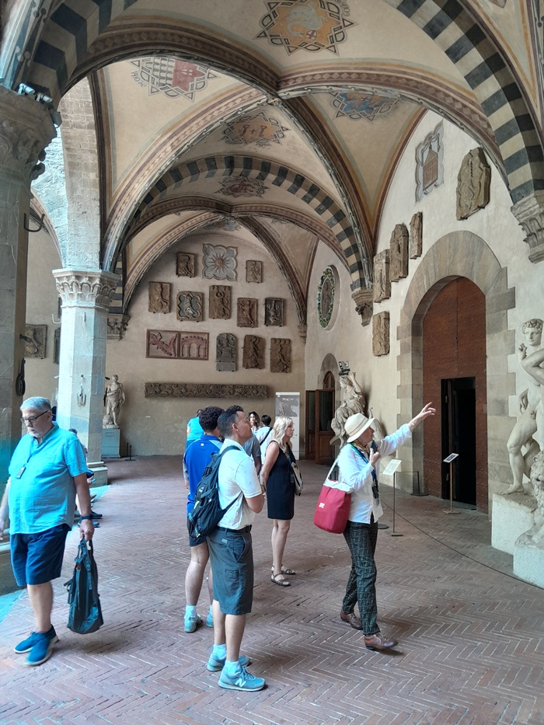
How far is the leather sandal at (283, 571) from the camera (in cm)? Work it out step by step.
Edges: (271, 575), (296, 573)
Physical size ≈ 25.8 cm
Apparent size = √((296 - 271)² + (575 - 573)²) = 25 px
Focal length ≈ 540 px
Depth = focal length × physical size / apparent size = 540 × 25.8 / 25 = 557.3 cm
